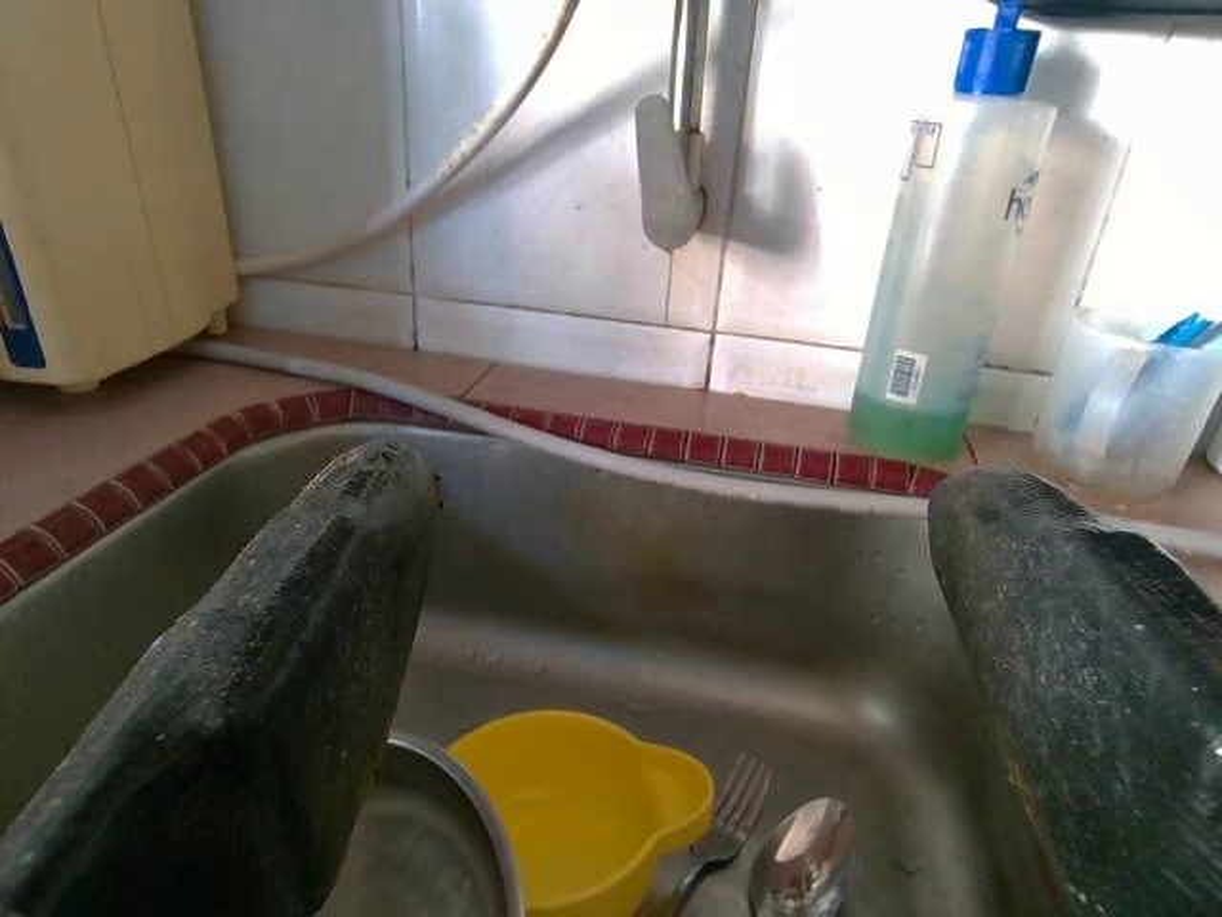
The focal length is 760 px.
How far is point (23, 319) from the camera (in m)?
0.346
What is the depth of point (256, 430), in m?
0.397
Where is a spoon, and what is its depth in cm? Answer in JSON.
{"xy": [804, 860], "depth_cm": 35.2}
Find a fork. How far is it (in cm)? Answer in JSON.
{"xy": [739, 797], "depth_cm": 38.5}
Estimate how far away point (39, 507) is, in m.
0.310
